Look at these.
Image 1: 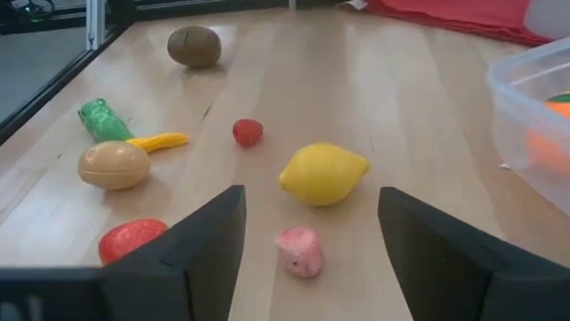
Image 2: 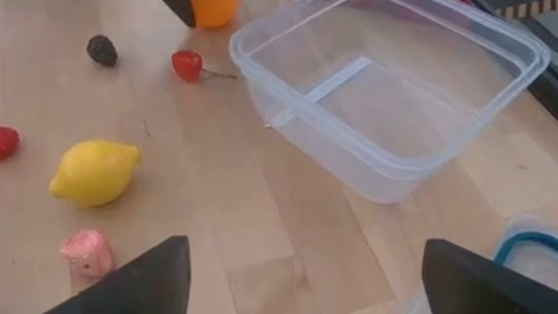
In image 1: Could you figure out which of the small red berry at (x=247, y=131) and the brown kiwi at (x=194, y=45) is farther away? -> the brown kiwi
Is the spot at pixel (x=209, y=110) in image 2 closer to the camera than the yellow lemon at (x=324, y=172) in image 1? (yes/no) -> no
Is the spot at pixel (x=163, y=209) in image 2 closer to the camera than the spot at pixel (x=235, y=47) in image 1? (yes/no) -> yes
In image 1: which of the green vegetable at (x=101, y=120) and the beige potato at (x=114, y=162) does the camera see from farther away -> the green vegetable
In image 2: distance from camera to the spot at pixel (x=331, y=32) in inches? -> 16.0 inches
